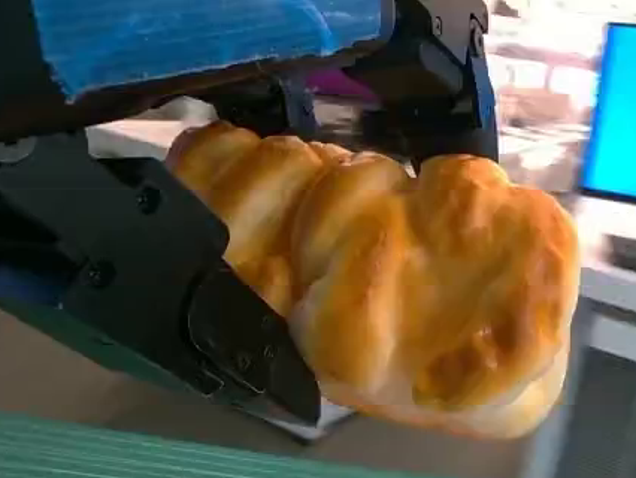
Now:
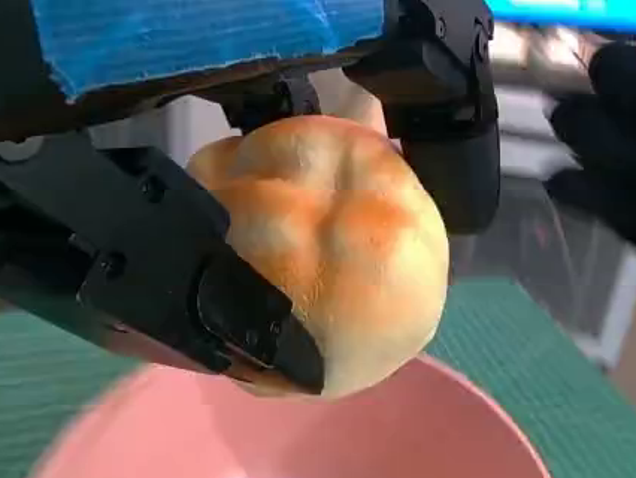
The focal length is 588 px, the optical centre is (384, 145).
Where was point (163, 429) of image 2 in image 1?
out of view
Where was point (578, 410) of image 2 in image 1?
out of view
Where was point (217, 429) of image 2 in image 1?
out of view
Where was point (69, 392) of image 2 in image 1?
out of view
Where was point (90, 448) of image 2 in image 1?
out of view
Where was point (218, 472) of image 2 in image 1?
out of view
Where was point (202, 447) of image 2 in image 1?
out of view
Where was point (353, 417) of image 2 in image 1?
out of view
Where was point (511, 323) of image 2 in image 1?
out of view
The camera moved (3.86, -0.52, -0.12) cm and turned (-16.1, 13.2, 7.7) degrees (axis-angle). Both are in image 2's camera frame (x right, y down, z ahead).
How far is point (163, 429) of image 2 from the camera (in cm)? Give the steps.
Match in image 1: out of view, so can't triangulate
Depth ≈ 26.5 cm
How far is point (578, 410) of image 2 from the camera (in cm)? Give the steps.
Match in image 1: out of view, so can't triangulate
Depth ≈ 39.8 cm
